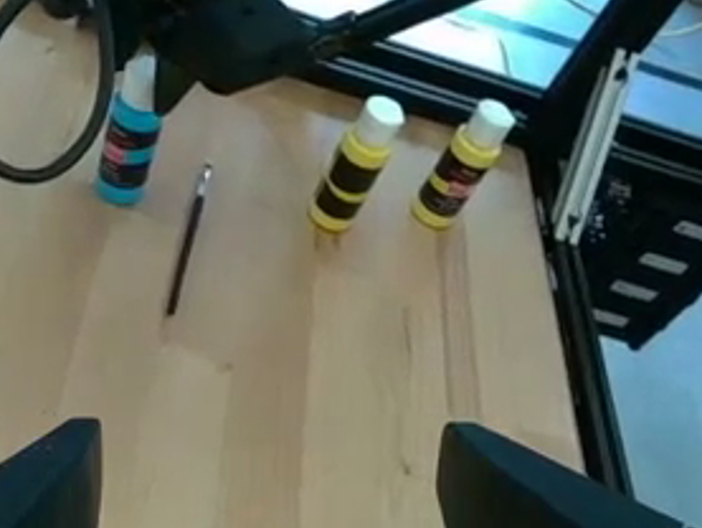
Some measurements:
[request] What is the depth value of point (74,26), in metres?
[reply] 0.643
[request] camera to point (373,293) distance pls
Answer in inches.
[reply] 22.7
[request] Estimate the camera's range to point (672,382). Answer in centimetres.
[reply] 200.1
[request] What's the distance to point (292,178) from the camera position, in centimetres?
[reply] 62.2
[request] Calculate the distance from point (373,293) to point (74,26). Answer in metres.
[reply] 0.324
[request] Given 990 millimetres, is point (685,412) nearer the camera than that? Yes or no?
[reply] no
